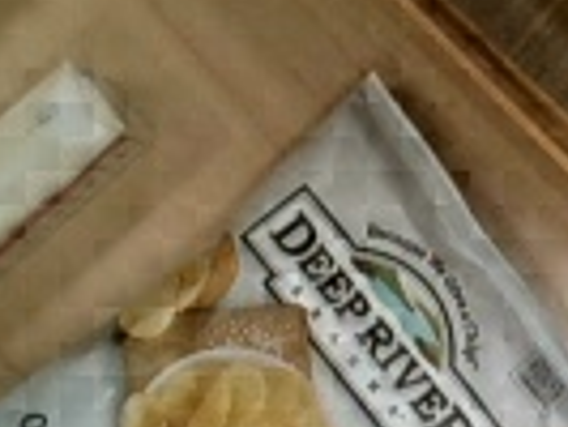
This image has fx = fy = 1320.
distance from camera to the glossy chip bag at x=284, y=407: 402 millimetres
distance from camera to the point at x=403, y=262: 410 millimetres
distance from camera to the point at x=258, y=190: 448 millimetres
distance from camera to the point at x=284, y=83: 450 millimetres
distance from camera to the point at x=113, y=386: 418 millimetres
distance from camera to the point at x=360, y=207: 417 millimetres
